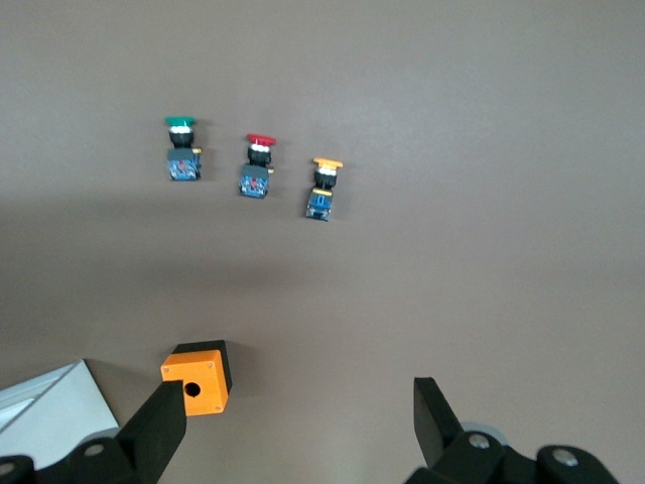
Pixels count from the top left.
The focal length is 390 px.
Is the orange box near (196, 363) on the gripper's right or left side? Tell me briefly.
Going by the photo, left.
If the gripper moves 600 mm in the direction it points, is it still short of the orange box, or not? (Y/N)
N
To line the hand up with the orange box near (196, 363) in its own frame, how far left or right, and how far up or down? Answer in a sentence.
Move 157 mm left and 139 mm down.
